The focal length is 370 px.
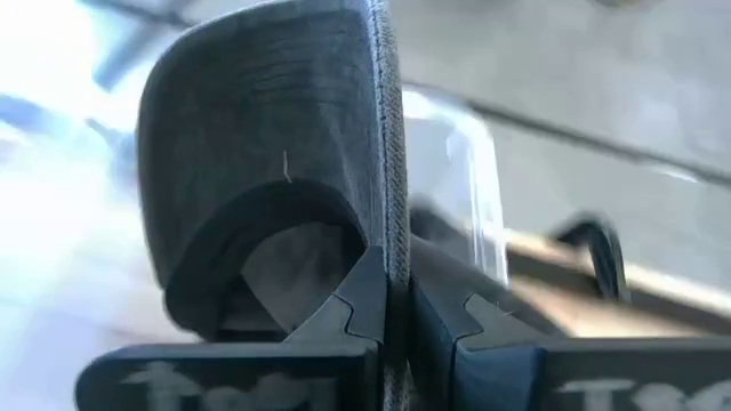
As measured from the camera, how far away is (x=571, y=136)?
1516mm

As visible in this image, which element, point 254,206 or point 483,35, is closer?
point 254,206

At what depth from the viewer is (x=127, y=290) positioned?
0.921 ft

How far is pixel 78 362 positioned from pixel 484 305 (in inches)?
11.88

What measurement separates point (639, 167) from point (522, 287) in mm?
1523

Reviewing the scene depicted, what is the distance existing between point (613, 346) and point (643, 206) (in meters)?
1.695

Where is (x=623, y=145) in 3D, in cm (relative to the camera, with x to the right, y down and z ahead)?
(106.5, -25.2, 151.6)

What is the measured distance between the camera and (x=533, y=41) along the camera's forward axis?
1.794 metres

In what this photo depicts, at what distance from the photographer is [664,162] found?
149.5 centimetres

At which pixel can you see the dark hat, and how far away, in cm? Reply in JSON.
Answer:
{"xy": [275, 150], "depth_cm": 18.6}

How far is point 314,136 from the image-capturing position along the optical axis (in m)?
0.176

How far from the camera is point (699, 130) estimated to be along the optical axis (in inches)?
62.93

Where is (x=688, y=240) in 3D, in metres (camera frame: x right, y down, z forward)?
(1.170, 0.122, 1.329)

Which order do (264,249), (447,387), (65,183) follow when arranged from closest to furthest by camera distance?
(447,387), (264,249), (65,183)

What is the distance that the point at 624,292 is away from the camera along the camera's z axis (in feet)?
1.030

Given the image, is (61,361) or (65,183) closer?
(61,361)

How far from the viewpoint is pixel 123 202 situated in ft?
1.037

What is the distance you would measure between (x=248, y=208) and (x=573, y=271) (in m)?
0.282
